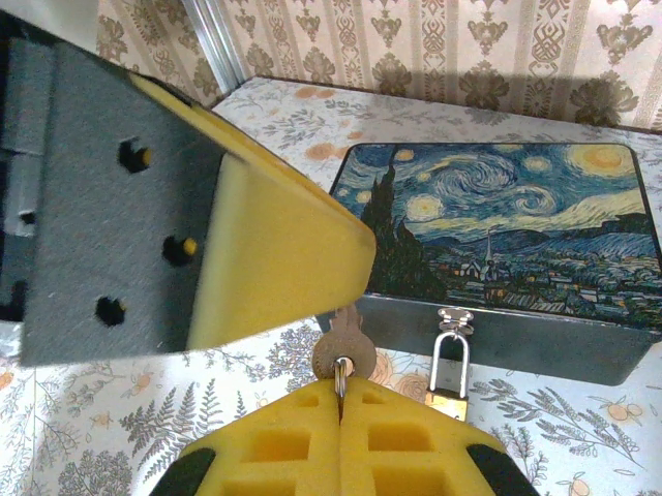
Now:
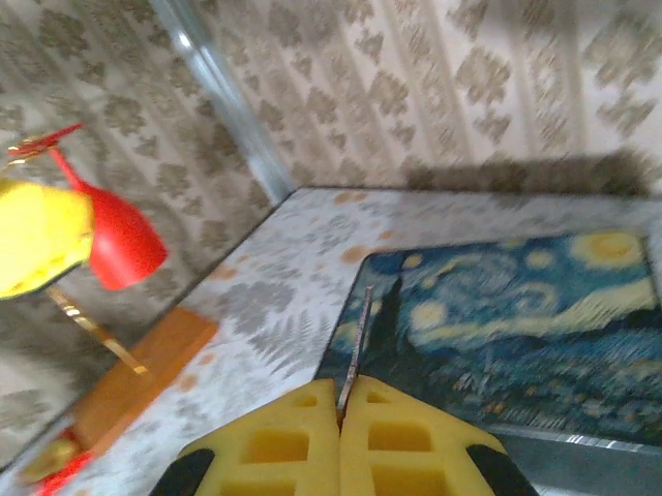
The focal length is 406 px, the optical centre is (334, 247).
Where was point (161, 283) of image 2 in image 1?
hidden
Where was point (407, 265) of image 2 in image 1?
[398, 158]
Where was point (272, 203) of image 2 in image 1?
[222, 89]
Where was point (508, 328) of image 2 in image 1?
[508, 222]
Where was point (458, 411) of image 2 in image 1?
[460, 294]
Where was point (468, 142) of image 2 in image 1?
[457, 45]
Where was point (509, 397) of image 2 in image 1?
[511, 283]
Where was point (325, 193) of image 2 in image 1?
[285, 86]
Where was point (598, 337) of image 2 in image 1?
[594, 235]
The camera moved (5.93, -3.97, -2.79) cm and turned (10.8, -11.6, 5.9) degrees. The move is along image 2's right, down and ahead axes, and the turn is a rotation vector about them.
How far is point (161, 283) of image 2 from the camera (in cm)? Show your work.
Same point in image 1: hidden, so can't triangulate
Depth by eye ≈ 76.7 cm
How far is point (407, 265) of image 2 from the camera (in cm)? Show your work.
Same point in image 1: (398, 158)
Lens distortion: small
Corrected for the turn = (398, 158) rotated by (-10.8, 11.6, -5.9) degrees = (478, 223)
Parallax in x = 478 - 407 = 71 px
Pixels from centre = 478 - 334 = 144 px
Depth = (focal length · move right - pixels from centre · move ahead) / parallax = (406 · 5.93 - 144 · (-2.79)) / 71 = (2407.58 - (-401.76)) / 71 = 2809.34 / 71 = 39.6 cm
